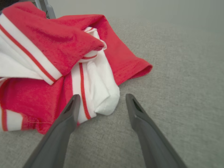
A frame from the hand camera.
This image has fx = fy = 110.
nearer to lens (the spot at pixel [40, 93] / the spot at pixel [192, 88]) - the spot at pixel [40, 93]
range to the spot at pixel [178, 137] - 0.093 m
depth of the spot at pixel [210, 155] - 0.085 m
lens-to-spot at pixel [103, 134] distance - 0.095 m
